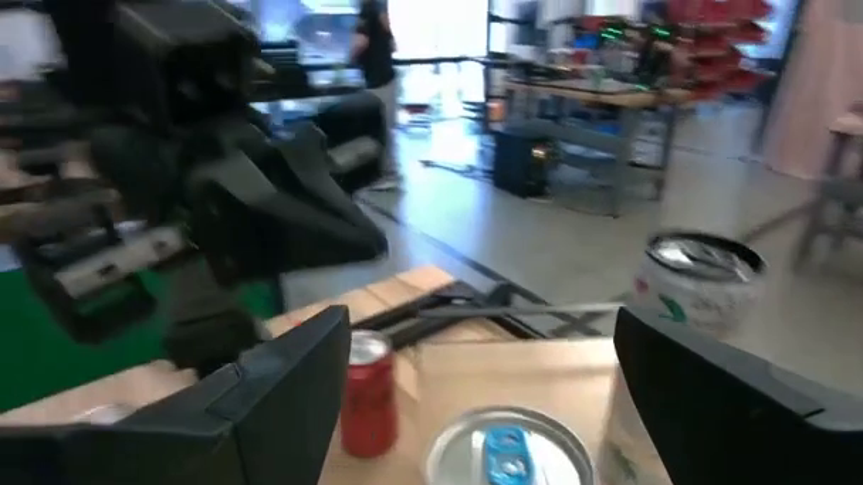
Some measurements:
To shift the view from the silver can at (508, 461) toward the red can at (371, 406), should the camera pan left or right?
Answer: left
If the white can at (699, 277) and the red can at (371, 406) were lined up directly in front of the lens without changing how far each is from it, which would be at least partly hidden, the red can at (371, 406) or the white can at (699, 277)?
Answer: the red can
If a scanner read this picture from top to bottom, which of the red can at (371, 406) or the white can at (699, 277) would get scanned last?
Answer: the red can
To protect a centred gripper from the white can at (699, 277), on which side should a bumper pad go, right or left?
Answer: right
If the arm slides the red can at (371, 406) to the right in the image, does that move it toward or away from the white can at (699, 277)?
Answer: toward
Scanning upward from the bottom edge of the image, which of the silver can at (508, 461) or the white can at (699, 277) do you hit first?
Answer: the silver can
